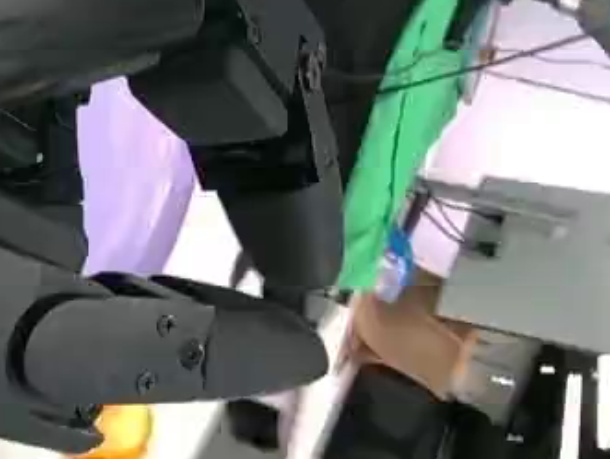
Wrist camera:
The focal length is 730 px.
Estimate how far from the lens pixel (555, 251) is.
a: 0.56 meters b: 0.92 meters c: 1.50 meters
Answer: c
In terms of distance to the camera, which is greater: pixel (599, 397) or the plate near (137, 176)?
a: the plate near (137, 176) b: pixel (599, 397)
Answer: b
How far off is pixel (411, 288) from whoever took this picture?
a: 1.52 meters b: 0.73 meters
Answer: a
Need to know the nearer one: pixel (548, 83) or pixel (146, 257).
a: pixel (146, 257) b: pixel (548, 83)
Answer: a
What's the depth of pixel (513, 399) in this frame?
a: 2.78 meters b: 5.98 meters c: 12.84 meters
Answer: b
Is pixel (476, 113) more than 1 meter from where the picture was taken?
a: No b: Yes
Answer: b
